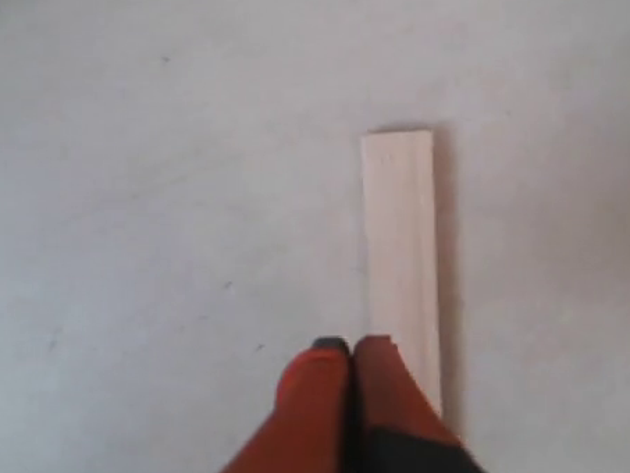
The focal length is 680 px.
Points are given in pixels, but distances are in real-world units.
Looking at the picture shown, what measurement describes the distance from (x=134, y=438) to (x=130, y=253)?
1.84 inches

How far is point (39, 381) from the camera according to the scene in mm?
178

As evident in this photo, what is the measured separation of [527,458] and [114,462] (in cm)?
10.4

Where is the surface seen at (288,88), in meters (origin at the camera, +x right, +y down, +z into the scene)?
(-0.007, -0.037, 0.167)

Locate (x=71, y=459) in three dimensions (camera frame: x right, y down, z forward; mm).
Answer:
(-61, 56, 179)

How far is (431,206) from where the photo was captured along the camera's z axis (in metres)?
0.169

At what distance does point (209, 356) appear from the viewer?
175mm

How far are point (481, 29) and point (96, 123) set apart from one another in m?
0.097

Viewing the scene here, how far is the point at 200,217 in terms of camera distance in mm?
172

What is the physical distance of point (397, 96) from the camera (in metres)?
0.166

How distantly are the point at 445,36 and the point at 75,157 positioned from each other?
0.095 metres

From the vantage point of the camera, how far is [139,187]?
0.171m

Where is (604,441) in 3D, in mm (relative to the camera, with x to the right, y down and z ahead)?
(73, 51, 173)

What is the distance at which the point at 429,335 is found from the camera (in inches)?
6.78

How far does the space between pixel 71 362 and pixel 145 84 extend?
0.072 m

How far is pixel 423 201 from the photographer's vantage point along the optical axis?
0.169m

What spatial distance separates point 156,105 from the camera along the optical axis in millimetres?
169

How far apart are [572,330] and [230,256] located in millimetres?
87
